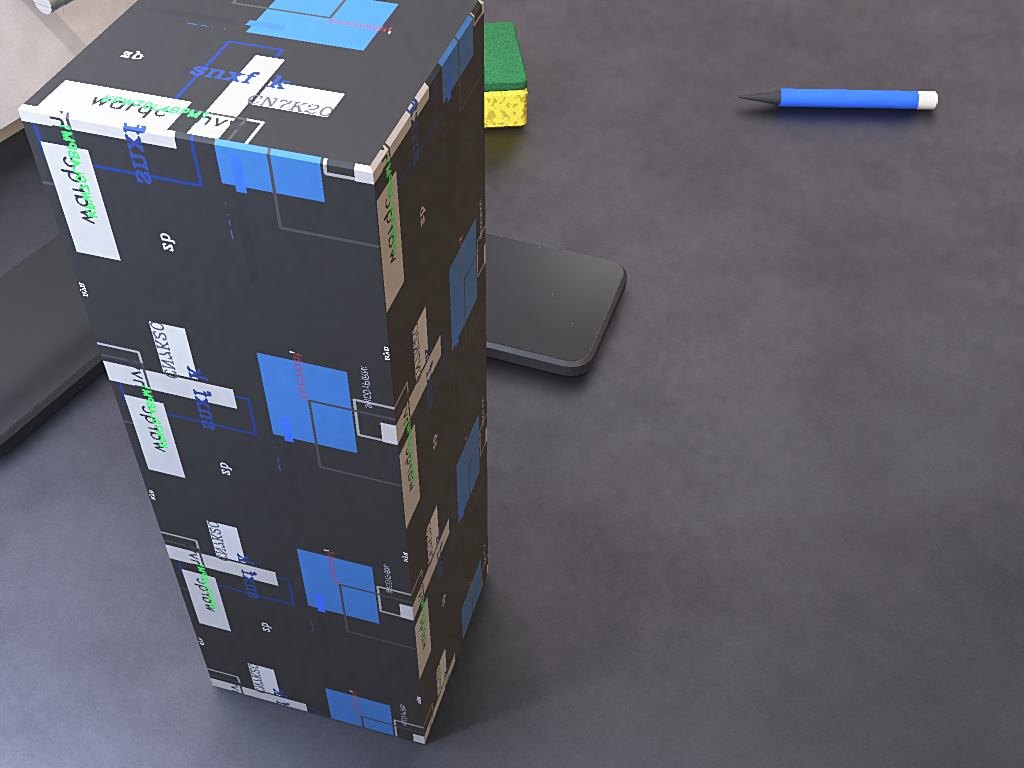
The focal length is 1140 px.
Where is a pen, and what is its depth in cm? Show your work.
Location: (847, 98)
Endpoints: (738, 96), (937, 100)
Size in the image = √((937 − 738)² + (100 − 96)²) = 199 px
Real size ≈ 10.3 cm
Depth = focal length × real size ÷ size in the image = 1140 × 10.3 ÷ 199 = 59.0 cm
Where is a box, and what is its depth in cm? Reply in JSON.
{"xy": [293, 325], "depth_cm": 23.1}
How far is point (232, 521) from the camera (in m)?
0.288
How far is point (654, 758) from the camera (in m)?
0.342
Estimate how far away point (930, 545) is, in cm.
39.9
